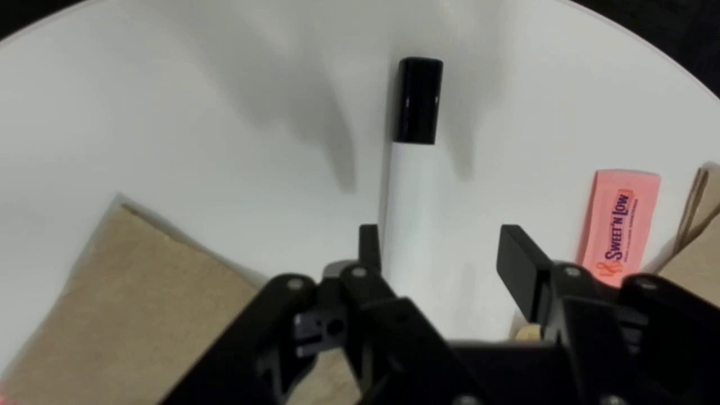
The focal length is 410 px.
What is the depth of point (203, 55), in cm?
16.6
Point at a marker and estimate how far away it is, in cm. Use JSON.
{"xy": [408, 226], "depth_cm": 19.1}
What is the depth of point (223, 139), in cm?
17.5
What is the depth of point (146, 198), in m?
0.177
